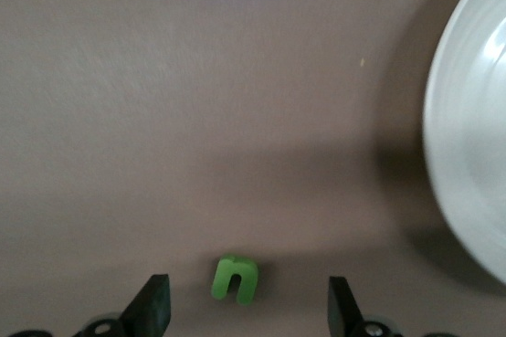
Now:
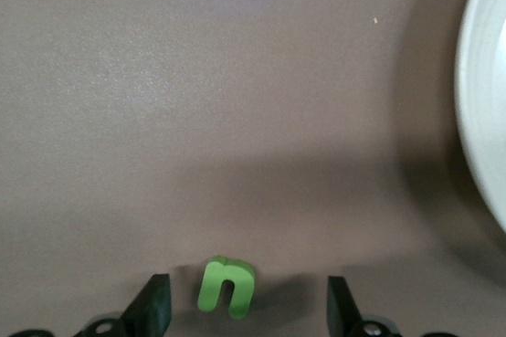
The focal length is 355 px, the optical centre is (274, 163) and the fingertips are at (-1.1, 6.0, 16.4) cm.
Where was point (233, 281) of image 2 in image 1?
[241, 275]
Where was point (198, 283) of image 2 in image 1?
[211, 275]
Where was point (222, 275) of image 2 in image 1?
[231, 270]
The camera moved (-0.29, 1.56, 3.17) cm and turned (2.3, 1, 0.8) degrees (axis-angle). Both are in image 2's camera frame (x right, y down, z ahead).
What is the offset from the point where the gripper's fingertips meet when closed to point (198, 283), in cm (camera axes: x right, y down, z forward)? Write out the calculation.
In image 1: (211, 275)
Lens distortion: small
With the camera's turn undone = (211, 275) rotated by (-2.3, -1, -0.8) degrees = (205, 292)
Parallax in y = 292 - 283 = 9 px, too small to triangulate
Depth ≈ 16.4 cm
Right of the camera = (x - centre x) · depth / focal length = (198 - 274) · 16.4 / 355 = -3.5 cm
Down from the camera = (y - centre y) · depth / focal length = (283 - 163) · 16.4 / 355 = 5.5 cm
From the fingertips = (right, down, depth) - fingertips = (-3.5, 5.5, 16.4) - (-1.1, 6.0, 16.4) = (-2.4, -0.5, 0.0) cm
Is that point where the fingertips would close? maybe
